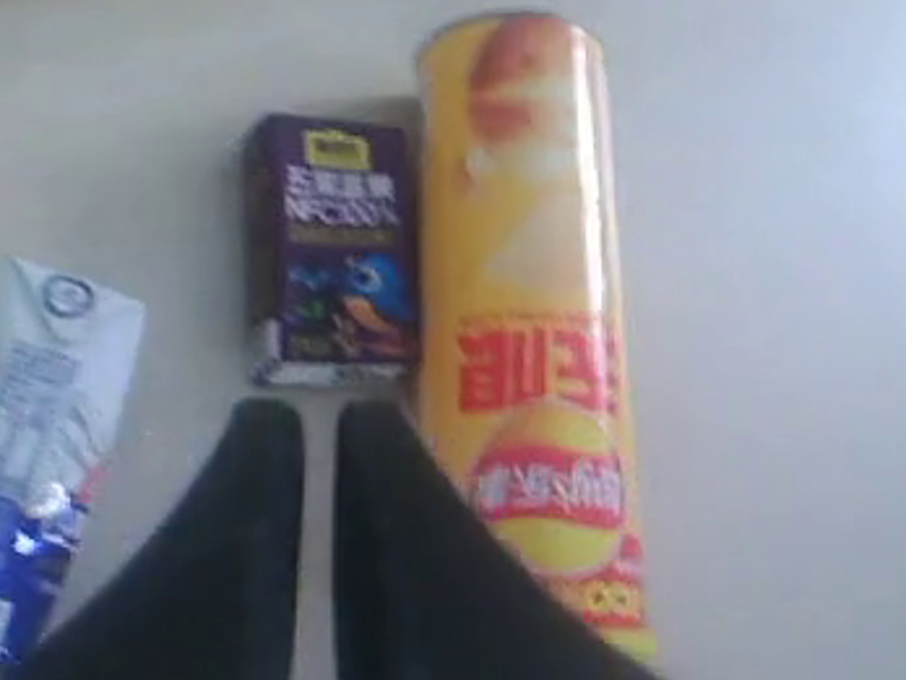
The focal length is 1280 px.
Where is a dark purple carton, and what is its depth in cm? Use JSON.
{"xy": [329, 183], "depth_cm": 41.4}
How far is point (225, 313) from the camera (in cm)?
41.9
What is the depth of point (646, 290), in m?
0.483
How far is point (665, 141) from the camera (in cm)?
51.3
